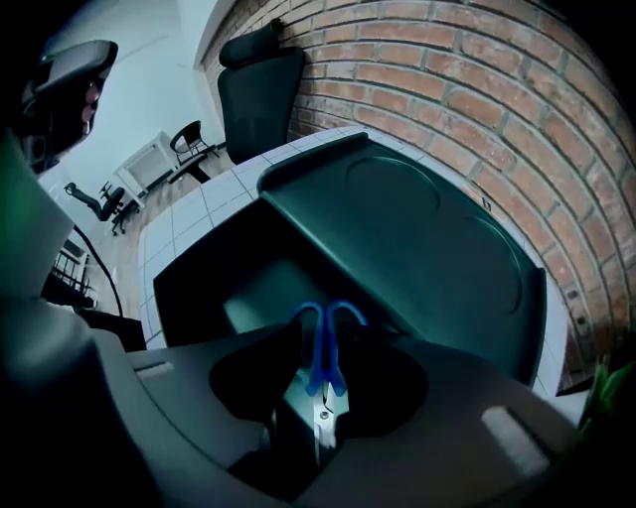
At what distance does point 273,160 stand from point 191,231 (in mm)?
194

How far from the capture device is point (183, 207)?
20.4 cm

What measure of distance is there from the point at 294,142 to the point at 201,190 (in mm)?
224

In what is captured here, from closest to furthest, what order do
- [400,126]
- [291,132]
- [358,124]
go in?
[400,126] → [358,124] → [291,132]

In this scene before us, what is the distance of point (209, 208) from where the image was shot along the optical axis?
198mm

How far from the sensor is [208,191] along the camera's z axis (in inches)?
8.64

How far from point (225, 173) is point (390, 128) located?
404mm

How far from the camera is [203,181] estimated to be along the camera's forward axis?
2.245 ft

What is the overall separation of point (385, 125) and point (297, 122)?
0.435m

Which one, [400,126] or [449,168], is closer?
[449,168]

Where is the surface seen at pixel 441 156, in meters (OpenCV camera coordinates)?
(0.275, -0.212, 0.247)

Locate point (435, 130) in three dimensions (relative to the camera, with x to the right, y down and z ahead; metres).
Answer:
(0.252, -0.260, 0.222)

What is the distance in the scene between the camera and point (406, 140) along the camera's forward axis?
29.0cm

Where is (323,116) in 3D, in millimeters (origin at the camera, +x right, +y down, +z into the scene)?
(16, -482, 432)

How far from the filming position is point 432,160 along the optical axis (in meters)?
0.270

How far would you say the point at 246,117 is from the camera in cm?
51.7

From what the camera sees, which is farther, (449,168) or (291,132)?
(291,132)

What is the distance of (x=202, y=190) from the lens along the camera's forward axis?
22.5 cm

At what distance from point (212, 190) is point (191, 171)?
2.239 ft

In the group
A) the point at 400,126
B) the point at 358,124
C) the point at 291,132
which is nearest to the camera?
the point at 400,126

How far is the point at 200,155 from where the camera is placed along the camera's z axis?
1.955 ft

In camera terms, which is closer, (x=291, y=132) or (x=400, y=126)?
(x=400, y=126)

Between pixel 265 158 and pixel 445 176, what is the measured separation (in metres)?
0.377
